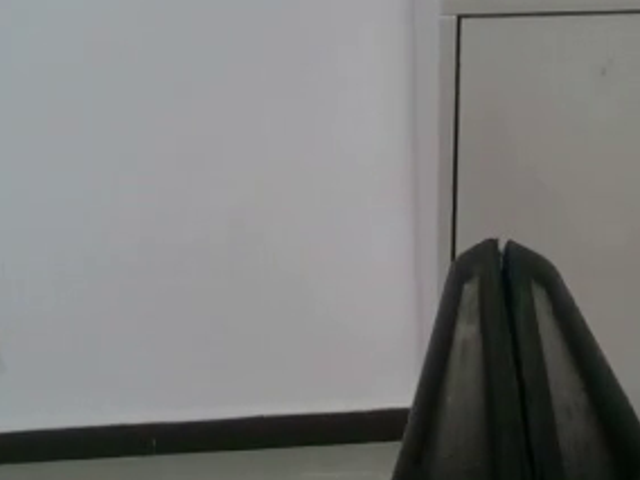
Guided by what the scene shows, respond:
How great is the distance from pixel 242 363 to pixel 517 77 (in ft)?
2.251

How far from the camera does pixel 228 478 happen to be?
3.620ft

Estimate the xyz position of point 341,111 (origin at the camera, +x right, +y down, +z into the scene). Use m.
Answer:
(0.023, -0.134, 0.795)

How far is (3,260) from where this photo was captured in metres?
0.934

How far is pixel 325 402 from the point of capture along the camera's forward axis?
3.537 feet

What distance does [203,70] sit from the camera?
781mm

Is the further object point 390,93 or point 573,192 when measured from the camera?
point 390,93

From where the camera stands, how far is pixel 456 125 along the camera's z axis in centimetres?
46.2

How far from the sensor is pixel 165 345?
39.86 inches

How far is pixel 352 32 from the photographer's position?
74.5 centimetres

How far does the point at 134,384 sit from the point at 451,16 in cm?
79.2

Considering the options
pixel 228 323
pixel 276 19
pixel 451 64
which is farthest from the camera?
pixel 228 323

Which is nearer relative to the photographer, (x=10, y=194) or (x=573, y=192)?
(x=573, y=192)

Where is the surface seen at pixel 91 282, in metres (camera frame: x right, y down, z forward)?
(-0.274, 0.054, 0.949)

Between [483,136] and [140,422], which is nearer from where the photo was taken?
[483,136]

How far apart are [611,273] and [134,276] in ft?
1.976

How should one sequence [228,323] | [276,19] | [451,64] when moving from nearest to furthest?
[451,64], [276,19], [228,323]

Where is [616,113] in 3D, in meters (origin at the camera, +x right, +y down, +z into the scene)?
(0.187, -0.081, 0.453)

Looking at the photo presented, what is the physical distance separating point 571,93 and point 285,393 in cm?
72.6

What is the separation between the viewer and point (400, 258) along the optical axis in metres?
0.909

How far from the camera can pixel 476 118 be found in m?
0.456

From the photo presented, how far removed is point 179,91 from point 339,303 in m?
0.327

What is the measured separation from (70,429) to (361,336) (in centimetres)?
45.0
